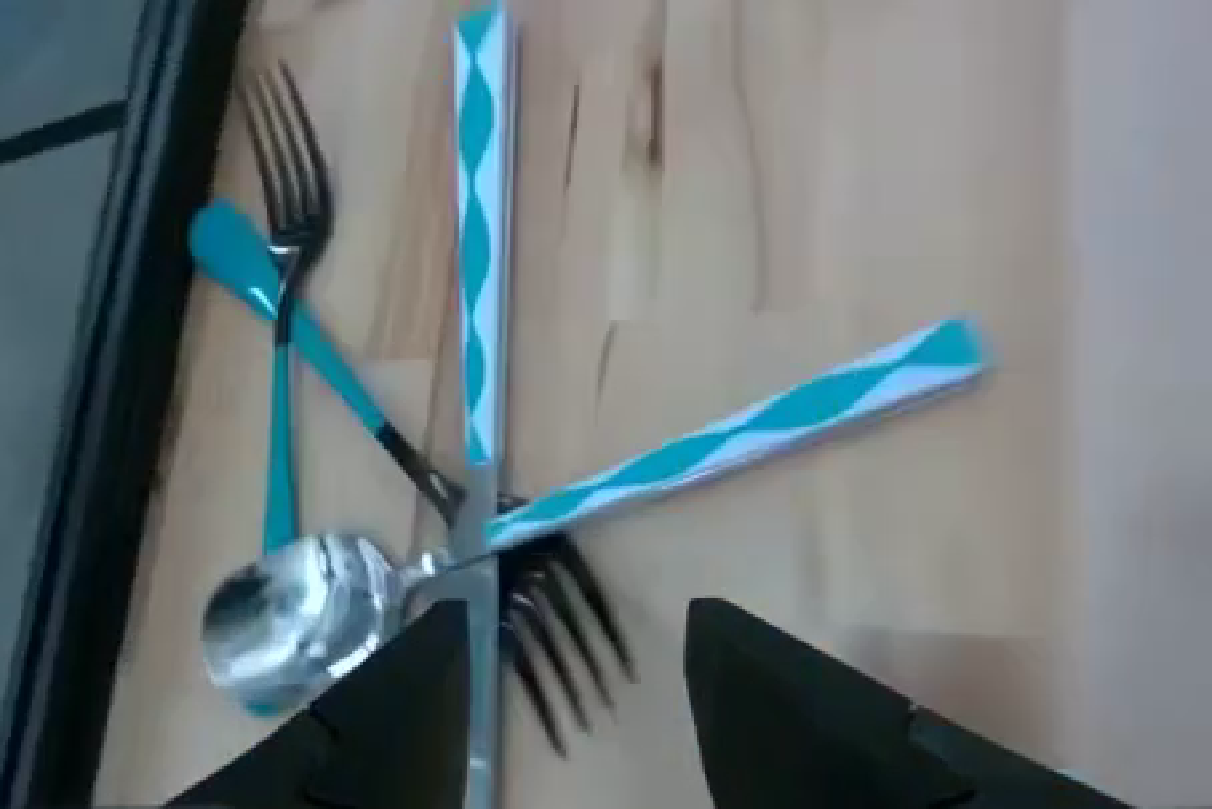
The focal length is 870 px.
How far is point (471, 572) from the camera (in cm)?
19.0
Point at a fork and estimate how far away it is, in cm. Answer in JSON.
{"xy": [273, 110], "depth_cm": 26.4}
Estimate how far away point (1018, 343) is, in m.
0.153
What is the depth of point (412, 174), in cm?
23.3
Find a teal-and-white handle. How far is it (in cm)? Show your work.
Pixel: (933, 359)
Endpoints: (486, 526), (982, 342)
Size in the image = √((982 - 486)² + (526 - 342)²) = 529 px
True size ≈ 10.0 cm
Distance = focal length · true size / size in the image = 870 · 10.0 / 529 = 16.4 cm
